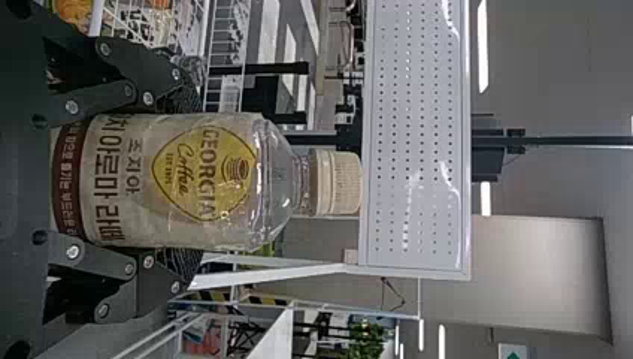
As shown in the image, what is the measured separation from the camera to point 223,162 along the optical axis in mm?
110

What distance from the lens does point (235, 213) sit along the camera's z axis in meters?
0.112

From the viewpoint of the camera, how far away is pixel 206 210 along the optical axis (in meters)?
0.111
